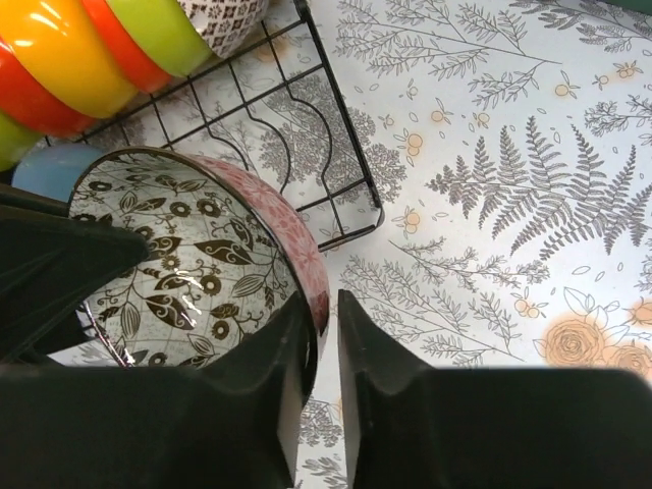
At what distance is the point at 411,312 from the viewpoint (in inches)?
12.58

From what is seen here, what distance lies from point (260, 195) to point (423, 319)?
223 millimetres

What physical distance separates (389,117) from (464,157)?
0.064m

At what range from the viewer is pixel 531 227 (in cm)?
29.7

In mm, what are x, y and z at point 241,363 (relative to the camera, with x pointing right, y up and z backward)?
(-17, -23, -81)

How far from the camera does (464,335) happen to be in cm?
31.3

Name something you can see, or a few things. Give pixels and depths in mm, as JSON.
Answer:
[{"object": "rack", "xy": [337, 133], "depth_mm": 318}]

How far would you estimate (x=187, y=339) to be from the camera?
19.3 centimetres

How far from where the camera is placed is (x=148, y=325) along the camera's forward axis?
0.190 meters

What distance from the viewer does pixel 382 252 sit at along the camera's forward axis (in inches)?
12.58

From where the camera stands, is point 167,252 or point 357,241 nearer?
point 167,252

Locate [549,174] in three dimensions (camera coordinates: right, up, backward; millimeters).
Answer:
(164, 55, -292)

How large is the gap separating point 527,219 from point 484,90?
0.101 meters

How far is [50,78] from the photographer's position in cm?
25.0

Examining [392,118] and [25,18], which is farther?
[392,118]

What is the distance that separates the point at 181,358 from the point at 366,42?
0.858 feet

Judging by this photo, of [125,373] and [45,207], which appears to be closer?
[125,373]

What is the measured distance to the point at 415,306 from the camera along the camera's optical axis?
0.318 metres
